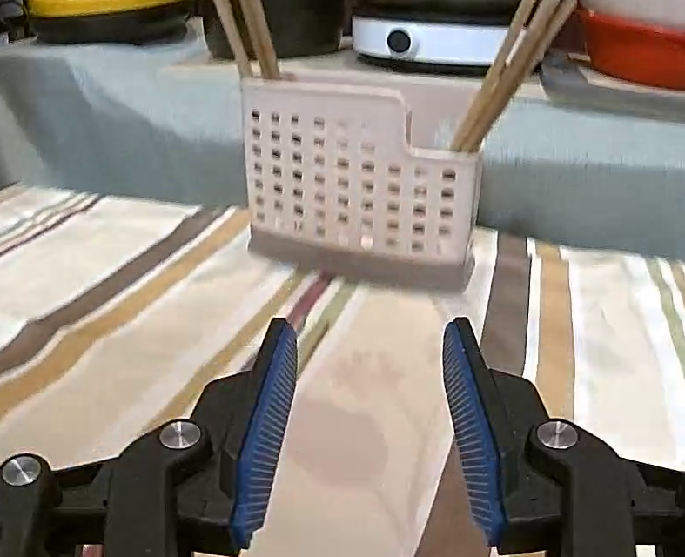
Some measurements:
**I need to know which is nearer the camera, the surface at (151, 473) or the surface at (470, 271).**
the surface at (151, 473)

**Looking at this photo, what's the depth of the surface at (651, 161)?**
about 44.8 cm

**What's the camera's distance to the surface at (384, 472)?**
about 25.1 cm

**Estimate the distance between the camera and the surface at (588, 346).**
about 33.2 cm

